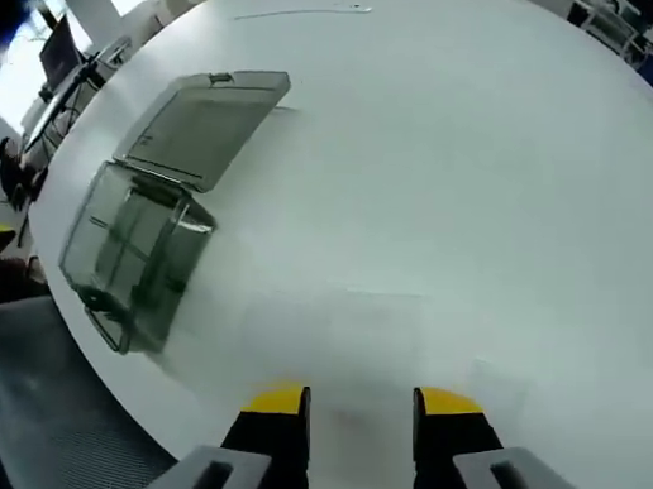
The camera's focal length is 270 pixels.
**Question:** Note to self: check how much farther point (158,113) is from the camera than point (456,401).
**Answer:** 14.5 cm behind.

**Question:** Note to self: check how much farther point (319,201) is from the camera than point (405,403).
**Answer:** 5.3 cm behind.

**Question:** Note to self: check how much farther point (468,75) is from the camera than point (270,382).
**Answer:** 6.7 cm behind.

